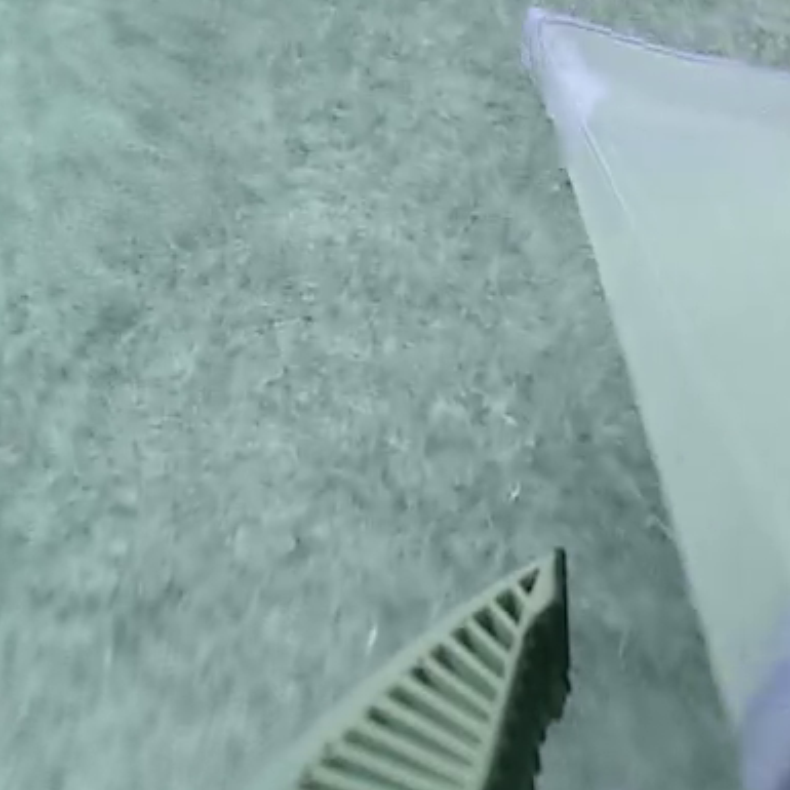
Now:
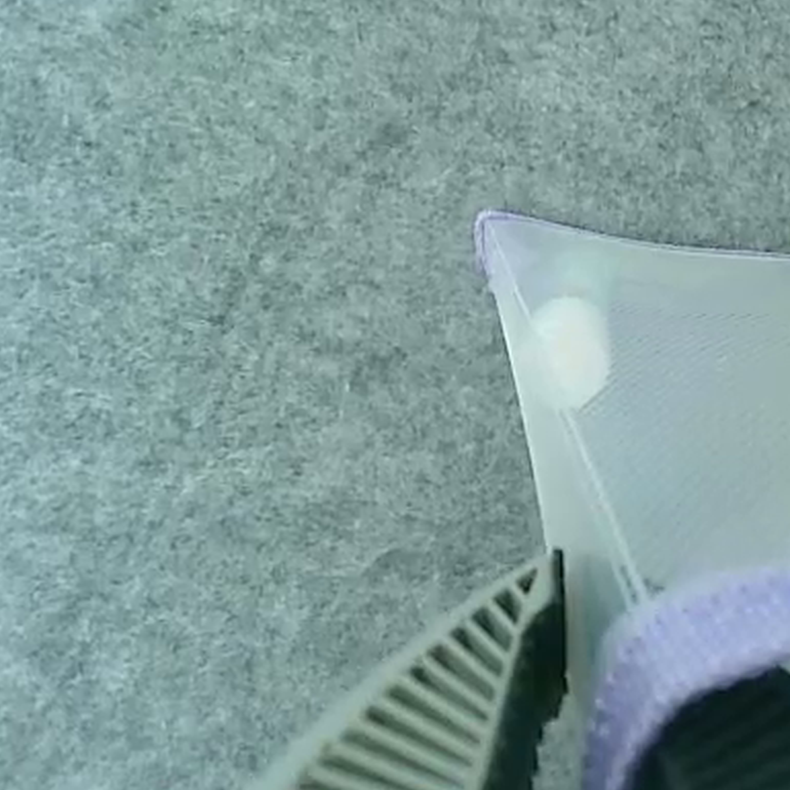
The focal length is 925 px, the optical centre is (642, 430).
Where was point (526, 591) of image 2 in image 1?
on the gripper
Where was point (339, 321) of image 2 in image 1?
[84, 568]
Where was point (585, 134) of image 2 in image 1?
[370, 263]
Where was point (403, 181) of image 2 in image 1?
[142, 371]
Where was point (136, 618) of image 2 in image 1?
out of view
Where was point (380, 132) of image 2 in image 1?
[102, 318]
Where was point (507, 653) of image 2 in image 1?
on the gripper
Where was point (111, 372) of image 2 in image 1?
out of view
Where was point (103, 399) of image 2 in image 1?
out of view
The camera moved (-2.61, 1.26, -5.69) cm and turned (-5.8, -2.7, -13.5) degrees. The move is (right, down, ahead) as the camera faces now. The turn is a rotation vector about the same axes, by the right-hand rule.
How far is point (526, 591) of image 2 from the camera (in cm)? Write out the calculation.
Same point in image 1: it moves with the camera, so can't triangulate
Estimated depth ≈ 13.3 cm
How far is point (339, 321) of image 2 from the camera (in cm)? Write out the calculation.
Same point in image 1: (84, 568)
Lens distortion: small
Corrected for the turn = (84, 568) rotated by (5.8, 2.7, 13.5) degrees = (138, 347)
Parallax in x = 138 − 339 = -201 px
Pixels from centre = 138 − 642 = -504 px
Depth = (focal length × move right − pixels from centre × move ahead) / parallax = (925 × (-2.61) − (-504) × (-5.69)) / (-201) = (-2414.25 − 2867.76) / (-201) = -5282.01 / (-201) = 26.3 cm
